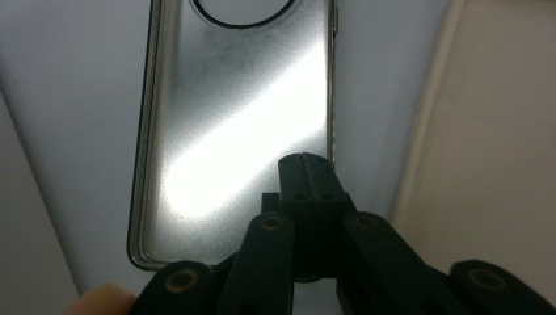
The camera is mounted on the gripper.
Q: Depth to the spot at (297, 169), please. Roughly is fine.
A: 9 cm
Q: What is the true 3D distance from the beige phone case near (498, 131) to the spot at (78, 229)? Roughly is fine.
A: 18 cm
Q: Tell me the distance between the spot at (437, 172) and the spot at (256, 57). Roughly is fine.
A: 9 cm
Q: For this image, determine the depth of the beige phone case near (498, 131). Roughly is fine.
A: 11 cm
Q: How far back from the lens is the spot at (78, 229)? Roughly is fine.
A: 12 cm
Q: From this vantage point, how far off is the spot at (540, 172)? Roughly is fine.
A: 10 cm
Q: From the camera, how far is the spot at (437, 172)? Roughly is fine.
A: 11 cm
